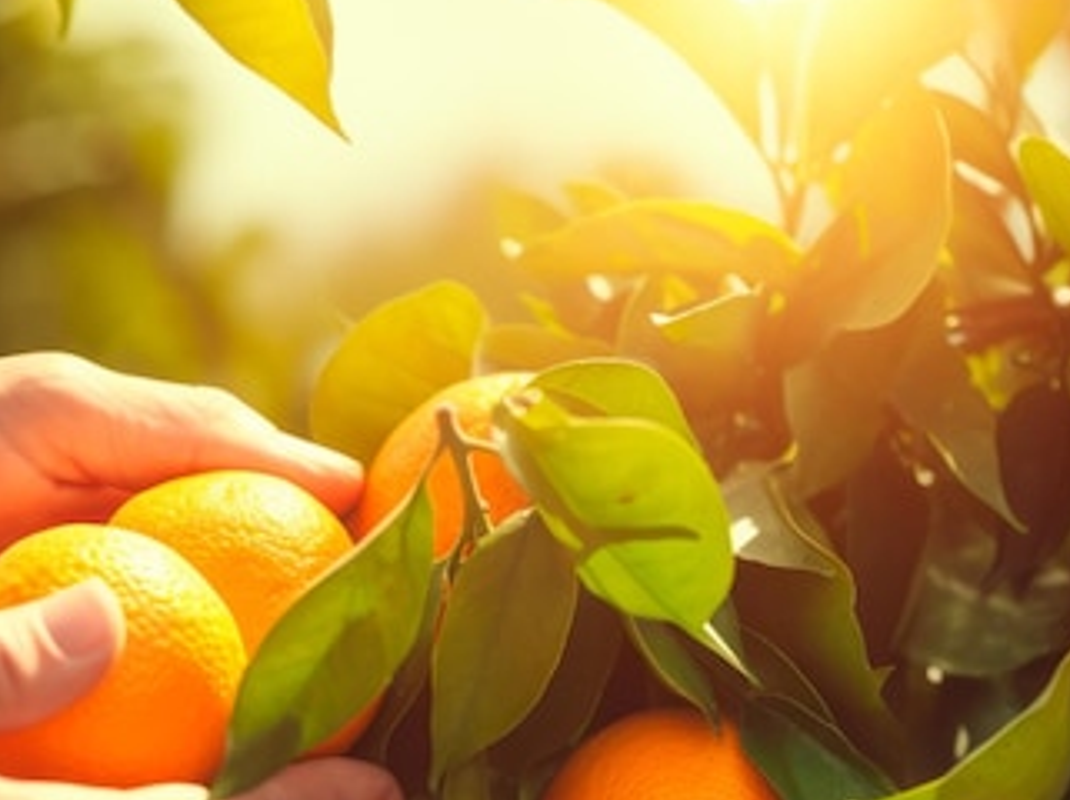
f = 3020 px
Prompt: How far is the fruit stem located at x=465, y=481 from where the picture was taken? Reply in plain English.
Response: The camera sees the fruit stem located at x=465, y=481 at a depth of 0.652 m.

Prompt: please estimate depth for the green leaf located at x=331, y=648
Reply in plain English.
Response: The green leaf located at x=331, y=648 is at a depth of 0.618 m.

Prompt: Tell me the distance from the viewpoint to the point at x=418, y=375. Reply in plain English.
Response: The point at x=418, y=375 lies at roughly 0.748 m from the camera.

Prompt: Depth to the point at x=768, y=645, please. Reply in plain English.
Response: Measured from the camera, the point at x=768, y=645 is 0.651 m away.

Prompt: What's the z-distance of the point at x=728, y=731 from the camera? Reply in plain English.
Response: As far as I can tell, the point at x=728, y=731 is 0.670 m from the camera.

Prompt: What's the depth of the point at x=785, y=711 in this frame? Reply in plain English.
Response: The camera sees the point at x=785, y=711 at a depth of 0.661 m.

